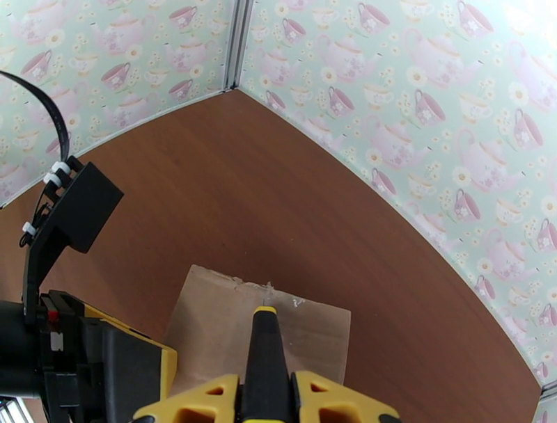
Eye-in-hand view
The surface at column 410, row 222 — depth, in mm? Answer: 559 mm.
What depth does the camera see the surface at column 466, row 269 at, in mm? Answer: 500 mm.
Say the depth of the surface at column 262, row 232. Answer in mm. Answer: 444 mm.
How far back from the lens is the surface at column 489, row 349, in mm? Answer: 397 mm.
